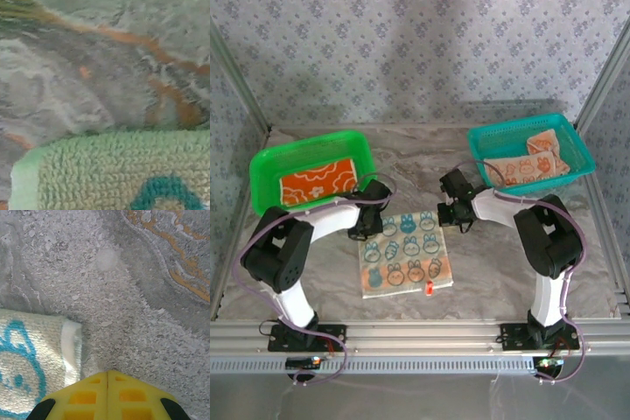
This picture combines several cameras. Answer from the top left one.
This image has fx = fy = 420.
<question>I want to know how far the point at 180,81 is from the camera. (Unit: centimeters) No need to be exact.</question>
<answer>Roughly 9 cm.</answer>
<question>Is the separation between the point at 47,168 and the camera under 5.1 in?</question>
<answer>yes</answer>
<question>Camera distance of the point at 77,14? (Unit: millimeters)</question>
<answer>That's 93 mm.</answer>
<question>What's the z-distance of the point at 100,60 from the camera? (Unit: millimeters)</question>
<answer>The camera is 93 mm from the point at 100,60.</answer>
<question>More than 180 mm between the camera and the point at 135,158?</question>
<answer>no</answer>
